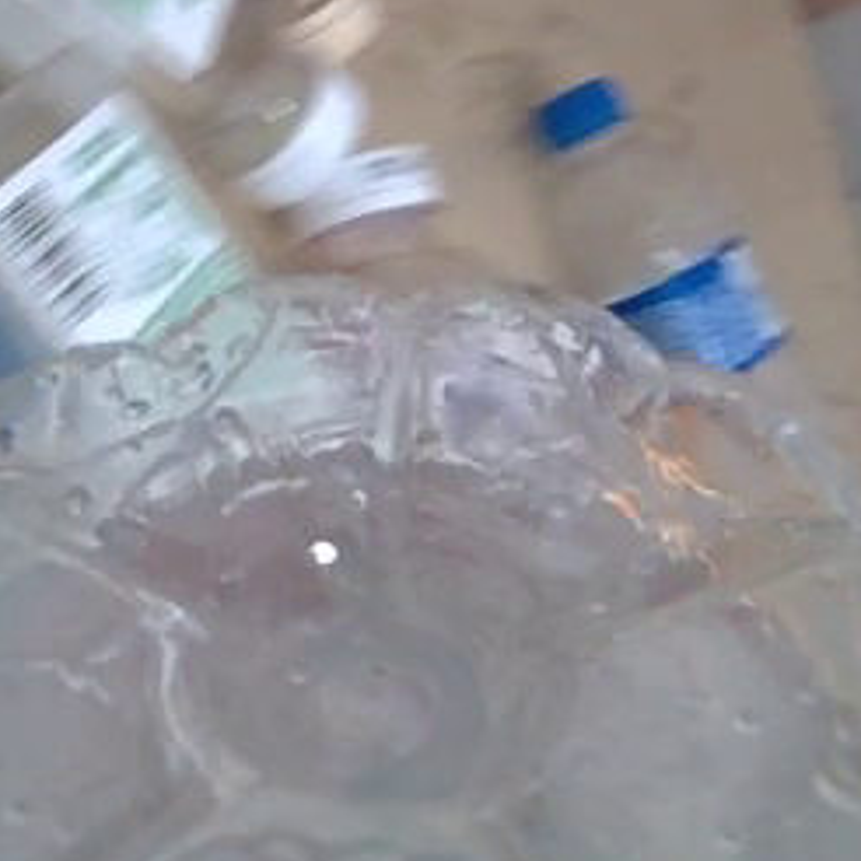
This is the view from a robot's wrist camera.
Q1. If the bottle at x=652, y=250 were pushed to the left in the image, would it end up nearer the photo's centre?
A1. yes

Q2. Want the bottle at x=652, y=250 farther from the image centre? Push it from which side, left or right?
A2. left

